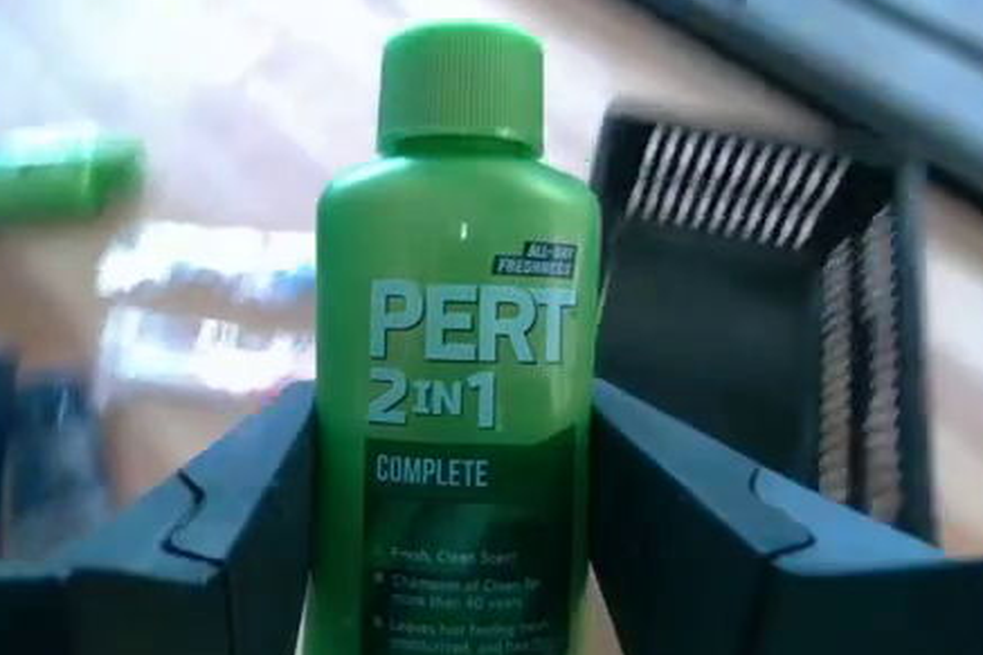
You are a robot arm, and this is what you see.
If a divider were set up midway between the dark blue shave butter tube @ [57, 467] and the green bottle @ [455, 221], which compartment would the dark blue shave butter tube @ [57, 467] end up in, from the camera's view: left or right?
Answer:
left
If this photo were rotated 180 degrees, which would then sit nearer the top edge, the green bottle @ [455, 221] or the dark blue shave butter tube @ [57, 467]?
Answer:
the dark blue shave butter tube
From the camera's viewpoint, on which side of the green bottle @ [455, 221] is the dark blue shave butter tube @ [57, 467] not located: left or right?
Answer:
right
